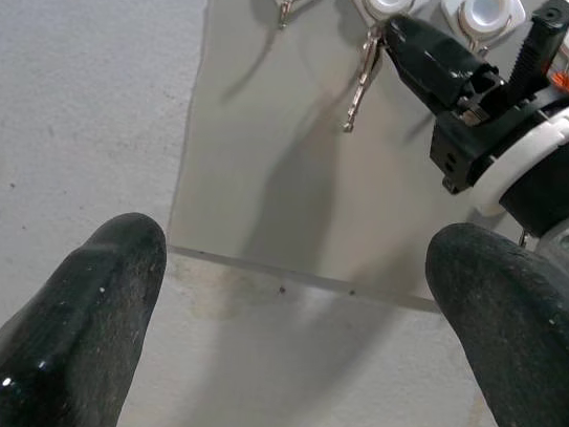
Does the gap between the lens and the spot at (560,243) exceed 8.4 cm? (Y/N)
Y

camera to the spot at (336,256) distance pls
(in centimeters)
around 31.3 cm

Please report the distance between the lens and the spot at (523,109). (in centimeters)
around 18.0 cm

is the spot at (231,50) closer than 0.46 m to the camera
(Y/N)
Y

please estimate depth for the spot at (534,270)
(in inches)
around 2.9 in

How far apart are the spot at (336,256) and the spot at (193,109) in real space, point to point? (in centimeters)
around 14.6 cm

